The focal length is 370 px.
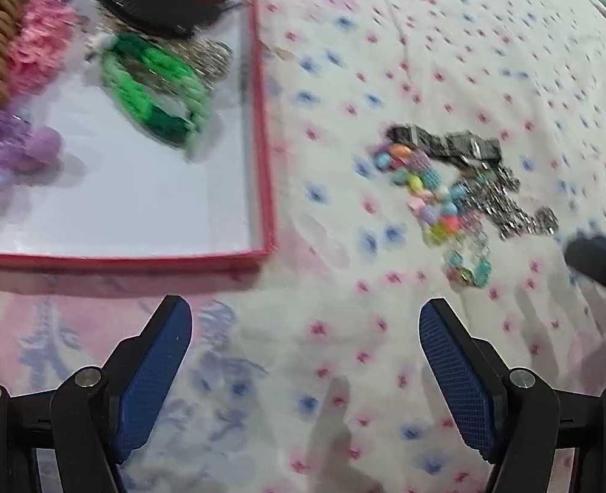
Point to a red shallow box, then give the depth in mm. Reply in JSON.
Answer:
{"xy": [259, 147], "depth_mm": 170}

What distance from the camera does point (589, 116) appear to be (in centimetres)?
27.5

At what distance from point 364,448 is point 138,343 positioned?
12.3 cm

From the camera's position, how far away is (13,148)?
0.435 feet

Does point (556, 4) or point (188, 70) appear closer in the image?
point (188, 70)

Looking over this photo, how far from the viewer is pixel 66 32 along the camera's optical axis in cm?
16.1

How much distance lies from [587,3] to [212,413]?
0.875m

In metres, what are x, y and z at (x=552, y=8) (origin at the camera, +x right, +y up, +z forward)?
(0.372, 0.337, 0.375)

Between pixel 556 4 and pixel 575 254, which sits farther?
pixel 556 4

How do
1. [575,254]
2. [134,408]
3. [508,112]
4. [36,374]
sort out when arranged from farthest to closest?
[508,112] > [575,254] > [36,374] > [134,408]

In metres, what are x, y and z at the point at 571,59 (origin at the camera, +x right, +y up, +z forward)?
(0.321, 0.210, 0.316)

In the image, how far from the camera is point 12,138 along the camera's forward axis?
0.135 meters

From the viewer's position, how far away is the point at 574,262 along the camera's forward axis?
0.526 ft

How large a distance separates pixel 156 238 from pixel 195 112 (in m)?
0.065

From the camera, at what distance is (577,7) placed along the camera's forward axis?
0.433 metres

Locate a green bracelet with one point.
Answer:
[153, 90]

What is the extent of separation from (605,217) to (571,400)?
0.791ft

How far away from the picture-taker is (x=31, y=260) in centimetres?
12.3

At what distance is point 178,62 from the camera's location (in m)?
0.167
